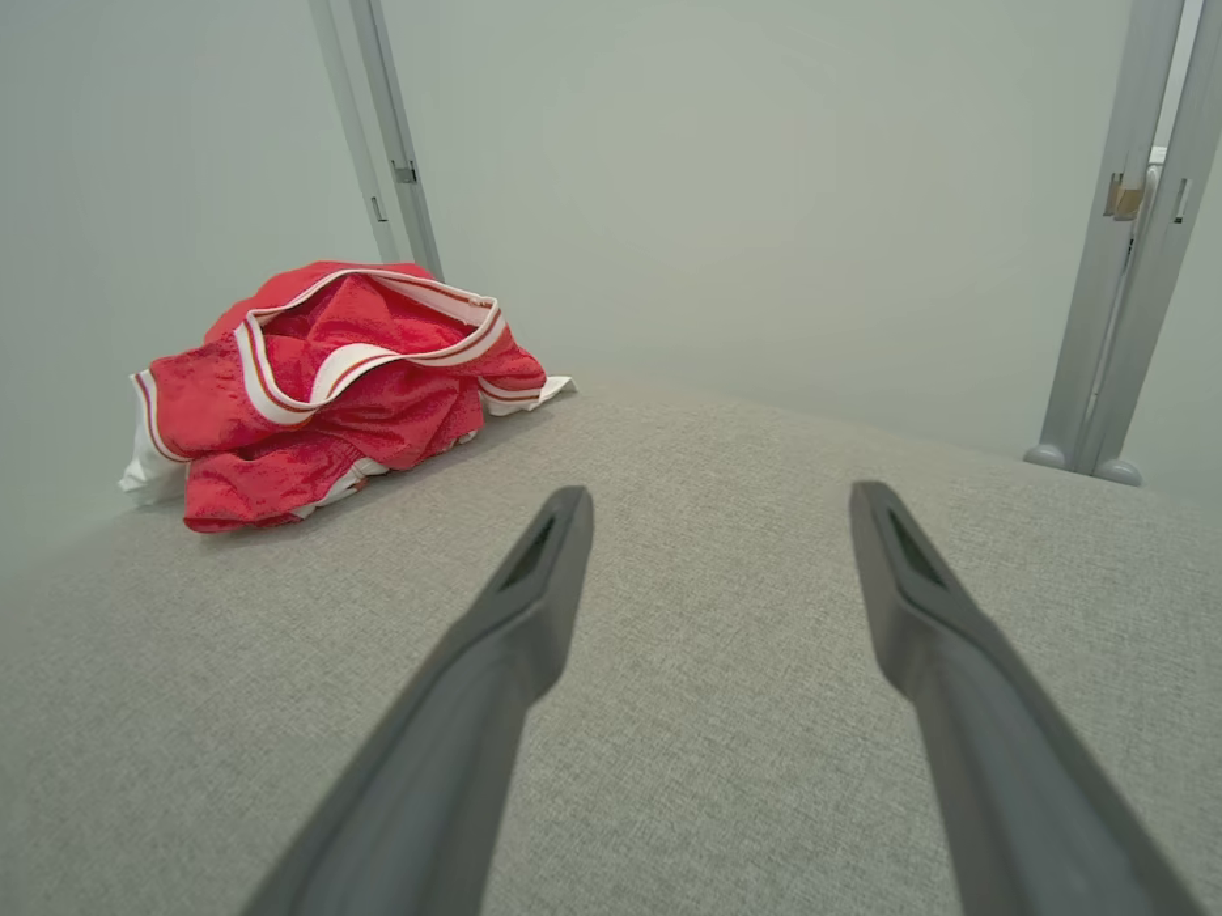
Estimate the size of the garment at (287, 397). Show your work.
Real span ≈ 26.4 cm
Edges: (123, 476), (493, 299)
Span in the image = sqrt((493 - 123)^2 + (476 - 299)^2) = 410 px
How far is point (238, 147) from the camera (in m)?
0.783
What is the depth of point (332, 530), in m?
0.360
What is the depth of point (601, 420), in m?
0.463
